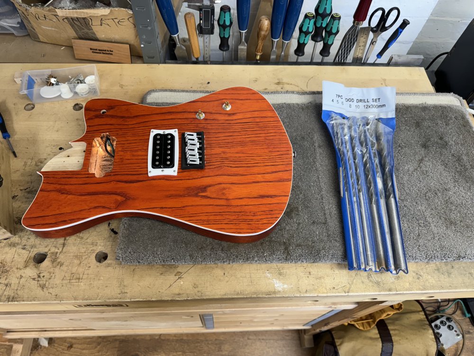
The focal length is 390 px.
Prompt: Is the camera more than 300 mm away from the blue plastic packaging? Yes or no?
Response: yes

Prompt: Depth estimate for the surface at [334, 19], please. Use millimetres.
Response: Somewhere near 857 mm.

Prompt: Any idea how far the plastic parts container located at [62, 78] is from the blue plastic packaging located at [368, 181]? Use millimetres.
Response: About 669 mm, straight-line.

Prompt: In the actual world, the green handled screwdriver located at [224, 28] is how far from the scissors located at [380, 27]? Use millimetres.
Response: I'd say 354 mm.

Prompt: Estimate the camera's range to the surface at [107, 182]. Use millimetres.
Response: It's about 669 mm away.

